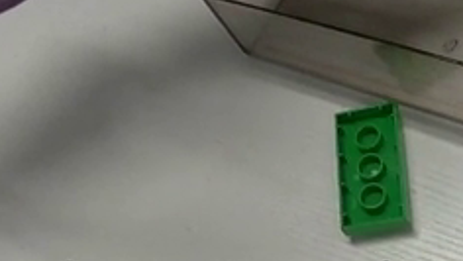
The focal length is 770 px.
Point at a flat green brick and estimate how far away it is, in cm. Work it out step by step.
Pixel: (369, 167)
Edges: (366, 109), (377, 238)
Span in the image = √((377 − 366)² + (238 − 109)²) = 129 px
Actual span ≈ 6.6 cm
Depth = focal length × actual span / span in the image = 770 × 6.6 / 129 = 39.4 cm
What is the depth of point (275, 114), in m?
0.418
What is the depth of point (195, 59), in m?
0.456
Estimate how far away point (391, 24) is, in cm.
41.1
